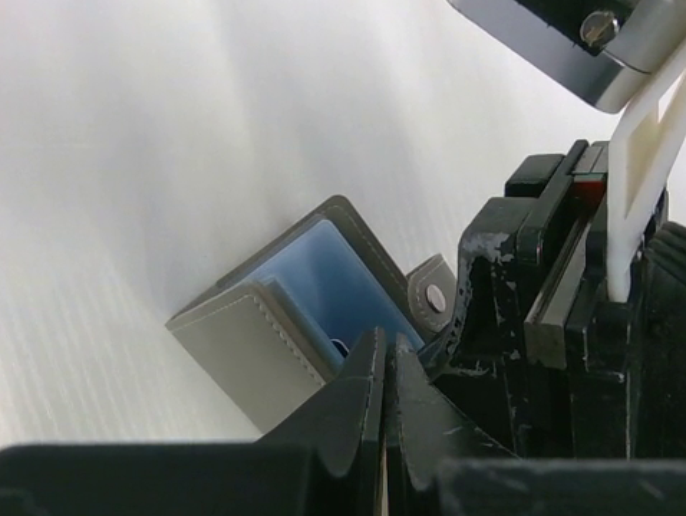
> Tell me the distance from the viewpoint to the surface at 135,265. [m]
About 0.206 m.
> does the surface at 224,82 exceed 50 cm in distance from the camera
No.
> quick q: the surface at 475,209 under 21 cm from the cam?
No.
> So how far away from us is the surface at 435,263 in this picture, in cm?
About 19.6 cm.
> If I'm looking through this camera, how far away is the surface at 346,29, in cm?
About 25.2 cm.
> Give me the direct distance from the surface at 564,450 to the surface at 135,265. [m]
About 0.156 m.
